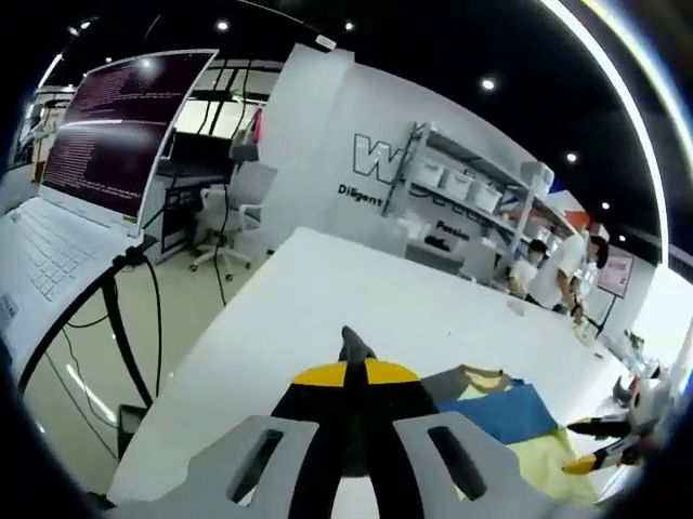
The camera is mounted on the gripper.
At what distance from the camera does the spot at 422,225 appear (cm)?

216.6 cm

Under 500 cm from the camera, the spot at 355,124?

Yes

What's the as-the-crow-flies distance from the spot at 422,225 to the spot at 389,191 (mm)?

681 mm

